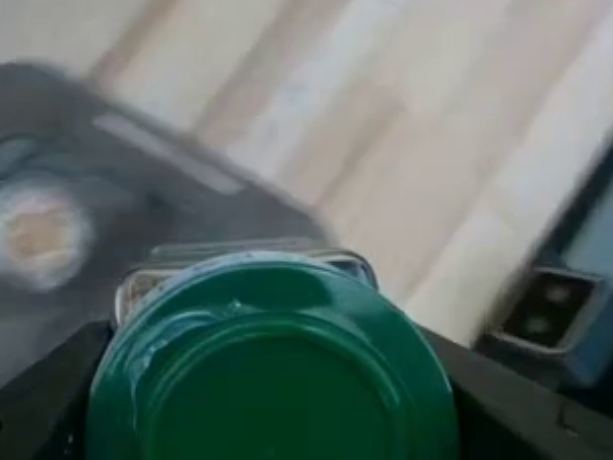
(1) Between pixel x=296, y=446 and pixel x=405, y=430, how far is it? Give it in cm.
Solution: 1.3 cm.
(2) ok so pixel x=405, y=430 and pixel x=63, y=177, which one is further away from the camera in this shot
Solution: Pixel x=63, y=177.
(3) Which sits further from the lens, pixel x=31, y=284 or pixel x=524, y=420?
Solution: Pixel x=31, y=284.
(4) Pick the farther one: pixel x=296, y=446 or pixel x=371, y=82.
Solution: Pixel x=371, y=82.
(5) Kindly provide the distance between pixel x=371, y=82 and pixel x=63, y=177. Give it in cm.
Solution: 16.9 cm.
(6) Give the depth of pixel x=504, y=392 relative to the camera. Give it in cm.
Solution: 8.3 cm.
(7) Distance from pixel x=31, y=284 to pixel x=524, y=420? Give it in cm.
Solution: 17.2 cm.
